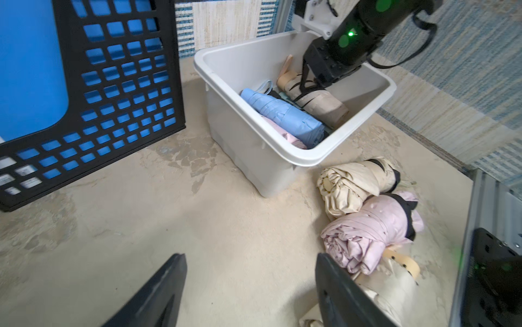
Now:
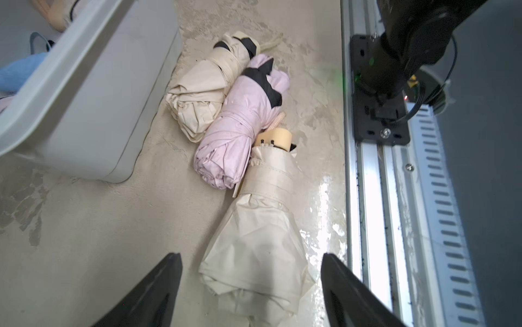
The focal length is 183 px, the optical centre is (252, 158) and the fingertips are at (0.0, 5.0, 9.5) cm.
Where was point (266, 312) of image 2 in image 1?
out of view
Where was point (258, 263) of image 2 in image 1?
out of view
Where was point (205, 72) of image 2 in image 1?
[366, 176]
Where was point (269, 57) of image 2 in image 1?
[415, 199]
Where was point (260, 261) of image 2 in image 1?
out of view
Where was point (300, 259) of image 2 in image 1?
out of view
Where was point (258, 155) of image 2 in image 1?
[388, 266]
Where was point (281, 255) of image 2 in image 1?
out of view
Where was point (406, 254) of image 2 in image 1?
out of view
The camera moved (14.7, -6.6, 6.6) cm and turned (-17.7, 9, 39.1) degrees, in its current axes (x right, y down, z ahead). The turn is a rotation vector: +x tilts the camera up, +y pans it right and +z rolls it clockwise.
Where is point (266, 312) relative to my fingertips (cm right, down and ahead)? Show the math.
Same point in image 1: out of view, so can't triangulate
Estimated depth ≈ 13.9 cm
Right of the camera ≈ 1.0 cm
Down from the camera ≈ 11.0 cm
Offset = (right, down, depth) - fingertips = (1.0, 11.0, 13.9) - (0.0, 5.0, 9.5) = (1.0, 6.0, 4.4) cm
Would closing now pinch that exact spot? no
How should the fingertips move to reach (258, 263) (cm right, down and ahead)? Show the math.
Same point in image 1: out of view, so can't triangulate
Estimated depth ≈ 14.9 cm
Right of the camera ≈ 0.5 cm
Down from the camera ≈ 8.0 cm
Offset = (right, down, depth) - fingertips = (0.5, 8.0, 14.9) - (0.0, 5.0, 9.5) = (0.5, 3.0, 5.4) cm
Would closing now pinch that exact spot? no
